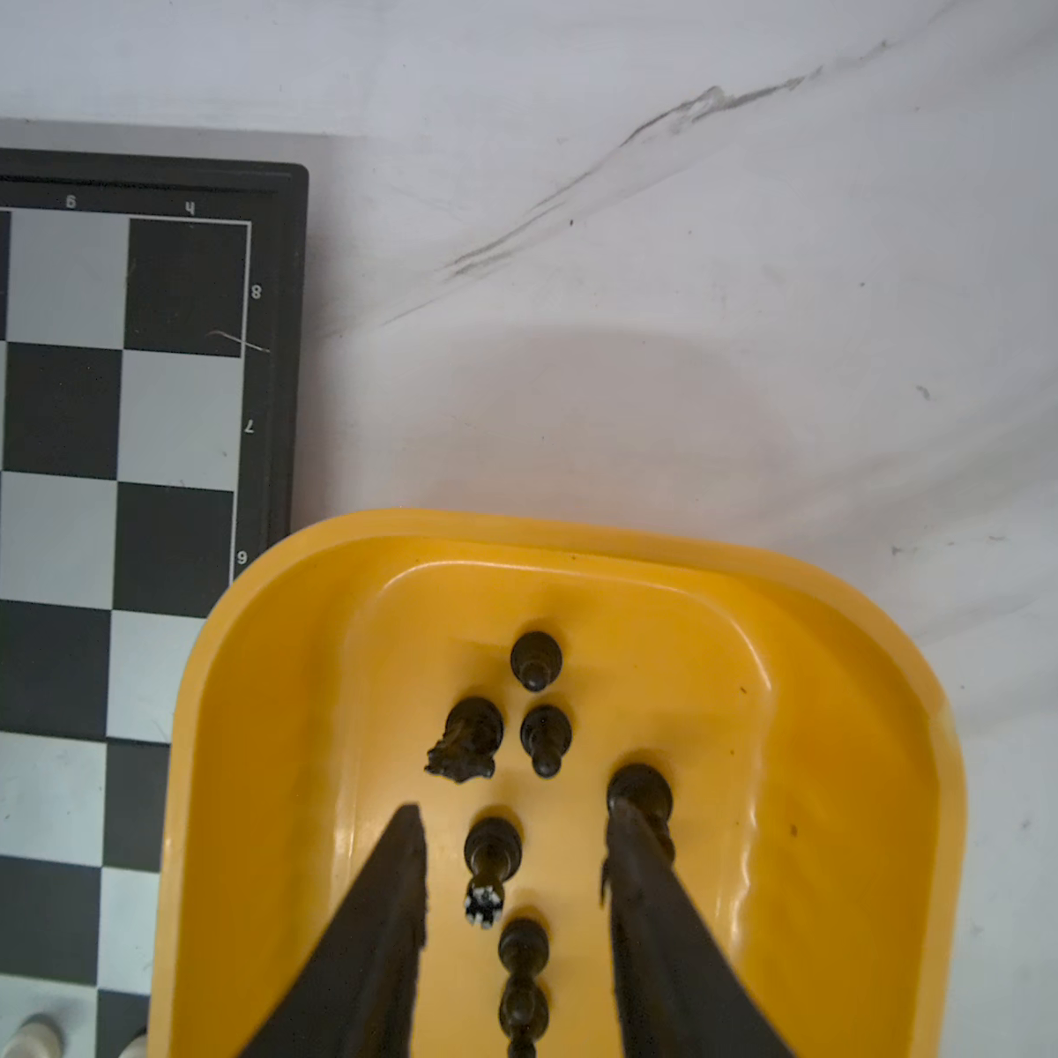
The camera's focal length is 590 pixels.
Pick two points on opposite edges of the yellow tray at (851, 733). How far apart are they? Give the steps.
True size ≈ 16.1 cm
Edge pixels: (169, 783), (963, 783)
Size in pixels = 963 - 169 = 794 px
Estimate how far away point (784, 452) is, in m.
0.180
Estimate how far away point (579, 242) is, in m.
0.181
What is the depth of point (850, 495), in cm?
17.9
